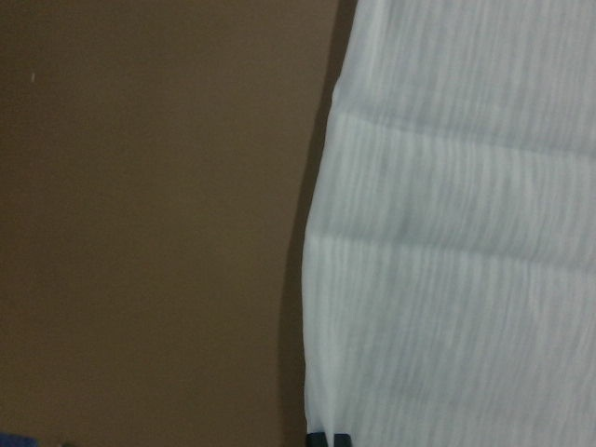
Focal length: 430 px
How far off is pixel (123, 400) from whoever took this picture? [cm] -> Approx. 15.3 cm
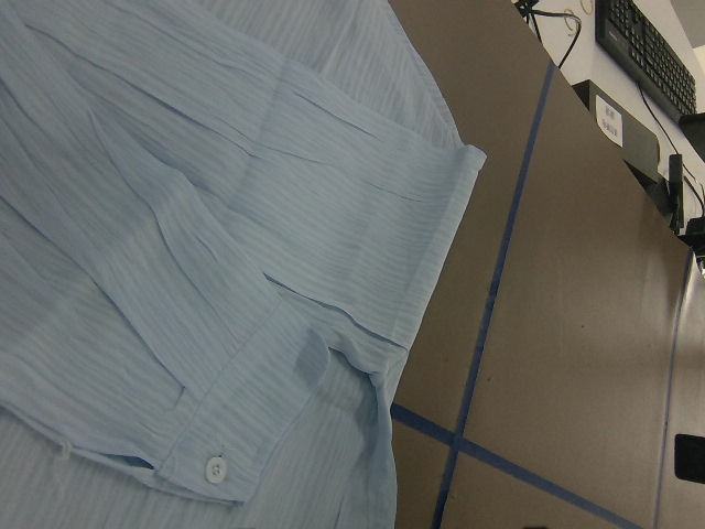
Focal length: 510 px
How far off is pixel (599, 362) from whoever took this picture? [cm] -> Approx. 54.6 cm
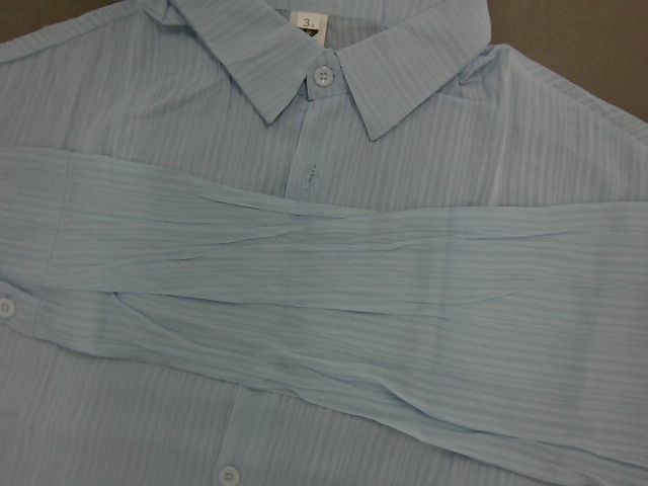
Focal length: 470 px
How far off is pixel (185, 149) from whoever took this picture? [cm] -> Approx. 30.5 cm
